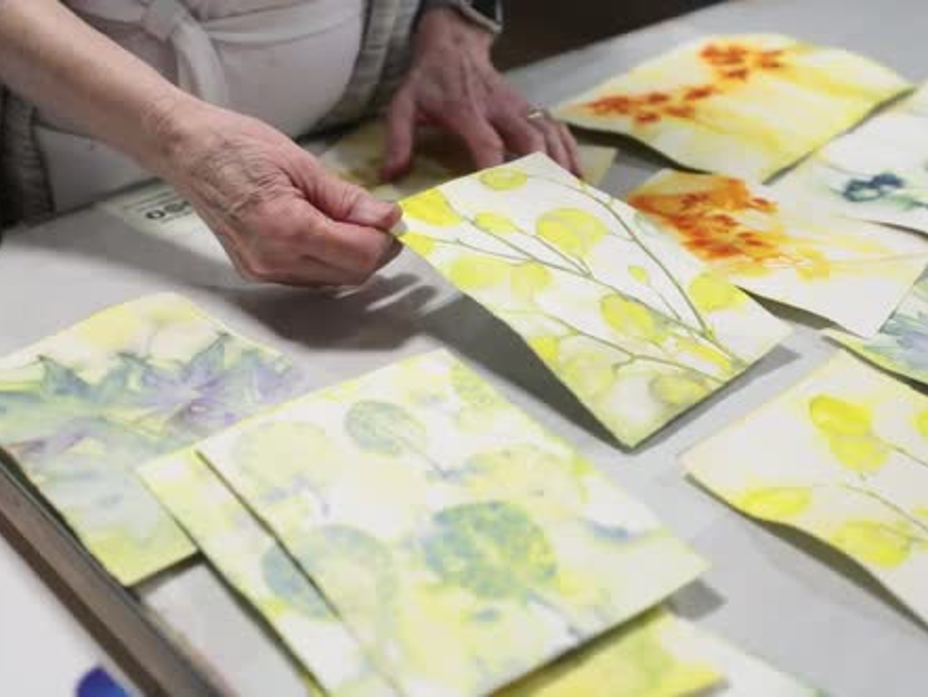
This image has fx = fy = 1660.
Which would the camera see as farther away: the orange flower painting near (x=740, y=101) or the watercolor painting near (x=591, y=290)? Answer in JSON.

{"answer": "orange flower painting"}

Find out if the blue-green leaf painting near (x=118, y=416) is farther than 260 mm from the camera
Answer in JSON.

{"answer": true}

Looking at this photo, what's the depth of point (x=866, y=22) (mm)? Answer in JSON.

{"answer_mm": 1033}

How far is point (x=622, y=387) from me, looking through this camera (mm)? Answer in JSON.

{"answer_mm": 645}

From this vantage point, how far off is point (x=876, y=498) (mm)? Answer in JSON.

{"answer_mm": 603}

